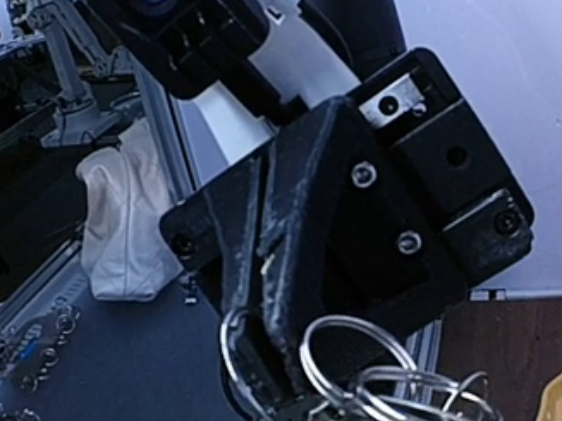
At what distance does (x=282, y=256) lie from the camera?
0.111 meters

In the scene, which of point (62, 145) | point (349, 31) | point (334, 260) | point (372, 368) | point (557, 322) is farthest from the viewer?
point (62, 145)

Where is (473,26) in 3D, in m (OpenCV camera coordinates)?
(0.191, -0.180, 0.536)

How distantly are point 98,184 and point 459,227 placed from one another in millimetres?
611

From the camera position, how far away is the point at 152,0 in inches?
6.05

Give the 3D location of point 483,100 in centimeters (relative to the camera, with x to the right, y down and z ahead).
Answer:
(20.9, -11.1, 56.9)

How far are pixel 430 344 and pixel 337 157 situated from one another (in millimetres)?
476

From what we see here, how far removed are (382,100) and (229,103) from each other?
50 millimetres

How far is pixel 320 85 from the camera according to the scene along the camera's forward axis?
0.188m

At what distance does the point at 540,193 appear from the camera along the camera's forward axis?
59.8 centimetres

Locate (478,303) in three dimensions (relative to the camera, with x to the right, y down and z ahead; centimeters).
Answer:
(21.2, 10.2, 60.1)

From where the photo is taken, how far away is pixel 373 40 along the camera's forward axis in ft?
0.741

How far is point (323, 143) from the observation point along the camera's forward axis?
0.135 meters

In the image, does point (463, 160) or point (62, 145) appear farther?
point (62, 145)

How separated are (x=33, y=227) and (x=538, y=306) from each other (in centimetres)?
254.1

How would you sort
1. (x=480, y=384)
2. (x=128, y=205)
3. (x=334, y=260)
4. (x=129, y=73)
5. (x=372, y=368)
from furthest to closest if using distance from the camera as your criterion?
(x=129, y=73)
(x=128, y=205)
(x=480, y=384)
(x=334, y=260)
(x=372, y=368)

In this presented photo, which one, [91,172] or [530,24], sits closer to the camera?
[530,24]

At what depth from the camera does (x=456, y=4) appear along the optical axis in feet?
1.739

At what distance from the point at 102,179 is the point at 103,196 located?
21 millimetres

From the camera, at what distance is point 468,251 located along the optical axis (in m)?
0.158

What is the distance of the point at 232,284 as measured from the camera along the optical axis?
11.4 cm

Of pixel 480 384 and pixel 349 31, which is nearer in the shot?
pixel 349 31

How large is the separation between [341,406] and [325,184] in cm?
5.2
